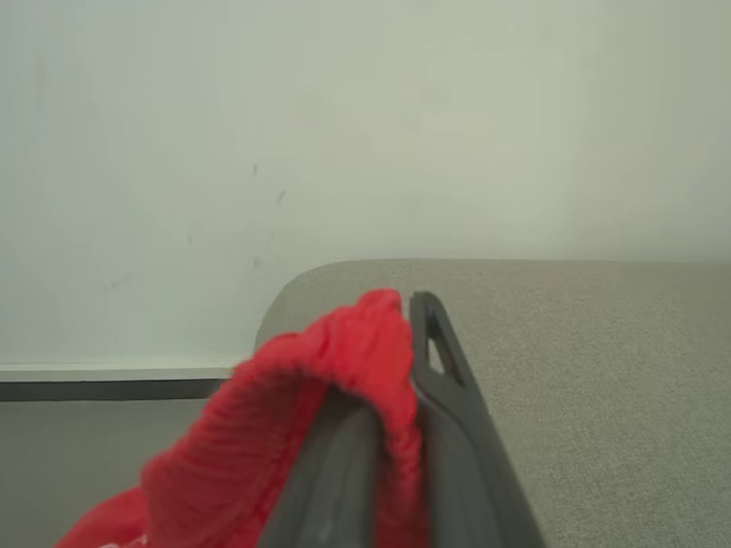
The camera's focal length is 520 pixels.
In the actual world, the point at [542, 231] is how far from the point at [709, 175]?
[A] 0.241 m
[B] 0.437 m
A
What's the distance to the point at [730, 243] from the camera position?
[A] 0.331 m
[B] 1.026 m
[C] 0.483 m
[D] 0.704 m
D
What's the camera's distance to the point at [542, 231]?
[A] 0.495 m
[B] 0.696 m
B
